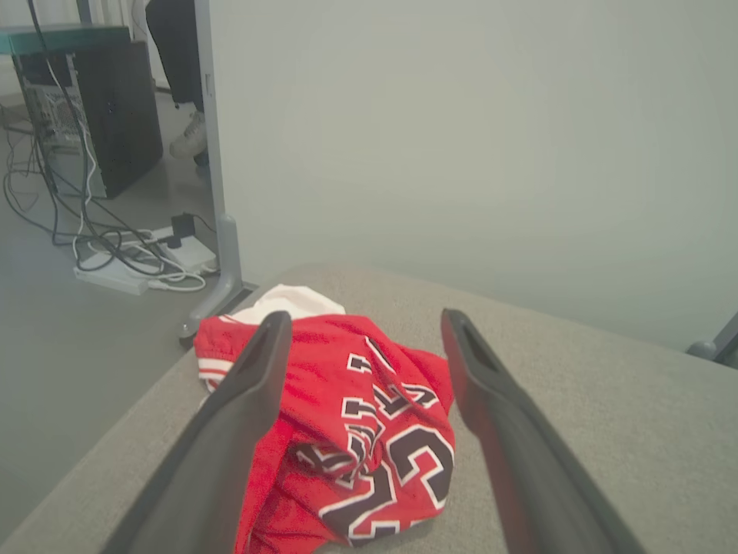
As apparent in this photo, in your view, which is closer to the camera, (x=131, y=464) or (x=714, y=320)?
(x=131, y=464)

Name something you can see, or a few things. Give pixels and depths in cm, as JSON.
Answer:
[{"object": "jersey", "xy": [372, 431], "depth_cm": 20.2}]

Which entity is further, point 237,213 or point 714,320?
point 237,213

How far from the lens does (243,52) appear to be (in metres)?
0.635

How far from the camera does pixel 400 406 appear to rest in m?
0.249

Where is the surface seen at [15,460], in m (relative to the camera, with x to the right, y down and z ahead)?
(-0.588, 0.304, 0.588)

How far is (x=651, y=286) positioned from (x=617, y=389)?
401 mm

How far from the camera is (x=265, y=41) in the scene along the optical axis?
61.5 cm

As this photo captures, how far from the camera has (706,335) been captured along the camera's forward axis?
644mm

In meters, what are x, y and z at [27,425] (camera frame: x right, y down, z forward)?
(-0.610, 0.264, 0.639)

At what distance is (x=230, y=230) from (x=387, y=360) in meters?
0.686

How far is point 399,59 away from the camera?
57.4 cm

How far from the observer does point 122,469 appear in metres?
0.239

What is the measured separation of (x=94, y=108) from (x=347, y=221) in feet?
3.593

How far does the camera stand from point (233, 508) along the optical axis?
2.62 inches

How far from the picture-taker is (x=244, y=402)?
0.074 meters

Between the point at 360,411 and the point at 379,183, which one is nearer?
the point at 360,411

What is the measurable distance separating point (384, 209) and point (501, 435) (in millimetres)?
655
